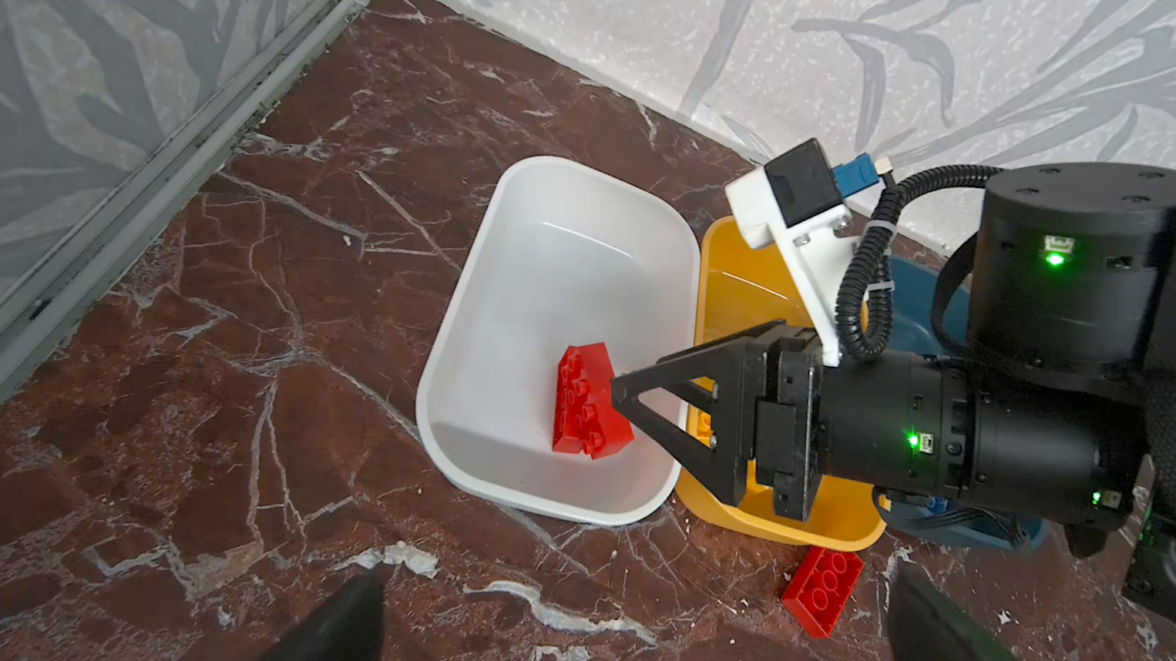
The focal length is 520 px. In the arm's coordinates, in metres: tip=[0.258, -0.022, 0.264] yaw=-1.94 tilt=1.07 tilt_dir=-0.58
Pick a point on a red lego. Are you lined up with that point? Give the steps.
Red lego: pixel (820, 588)
Where the gripper would land if it went straight down: (467, 647)
Gap right in the picture ~ 0.236 m
Gap up in the picture ~ 0.032 m
Picture right, in the arm's axes = (cos(yaw), sin(yaw)) = (cos(-1.94), sin(-1.94)) = (-0.361, -0.933)
Picture up, in the arm's axes = (-sin(yaw), cos(yaw)) = (0.933, -0.361)
Move = gap right * picture right + gap up * picture up = 0.236 * (-0.361, -0.933) + 0.032 * (0.933, -0.361) = (-0.055, -0.232) m
New position = tip + move = (0.258, -0.022) + (-0.055, -0.232) = (0.203, -0.254) m
Distance to move = sqrt((-0.055)**2 + (-0.232)**2) = 0.238 m
Lined up (within 0.02 m)? 0.238 >= 0.02, so no
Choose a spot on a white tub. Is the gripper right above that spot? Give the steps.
White tub: pixel (584, 258)
Where the gripper would land if it went straight down: (467, 647)
Gap right in the picture ~ 0.056 m
Gap up in the picture ~ 0.269 m
Picture right, in the arm's axes = (cos(yaw), sin(yaw)) = (cos(-1.94), sin(-1.94)) = (-0.361, -0.933)
Picture up, in the arm's axes = (-sin(yaw), cos(yaw)) = (0.933, -0.361)
Move = gap right * picture right + gap up * picture up = 0.056 * (-0.361, -0.933) + 0.269 * (0.933, -0.361) = (0.231, -0.149) m
New position = tip + move = (0.258, -0.022) + (0.231, -0.149) = (0.489, -0.171) m
Distance to move = sqrt(0.231**2 + (-0.149)**2) = 0.275 m
Lined up (within 0.02 m)? 0.275 >= 0.02, so no
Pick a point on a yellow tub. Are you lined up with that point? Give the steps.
Yellow tub: pixel (748, 293)
Where the gripper would land if it went straight down: (467, 647)
Gap right in the picture ~ 0.219 m
Gap up in the picture ~ 0.271 m
Picture right, in the arm's axes = (cos(yaw), sin(yaw)) = (cos(-1.94), sin(-1.94)) = (-0.361, -0.933)
Picture up, in the arm's axes = (-sin(yaw), cos(yaw)) = (0.933, -0.361)
Move = gap right * picture right + gap up * picture up = 0.219 * (-0.361, -0.933) + 0.271 * (0.933, -0.361) = (0.174, -0.302) m
New position = tip + move = (0.258, -0.022) + (0.174, -0.302) = (0.432, -0.324) m
Distance to move = sqrt(0.174**2 + (-0.302)**2) = 0.349 m
Lined up (within 0.02 m)? 0.349 >= 0.02, so no
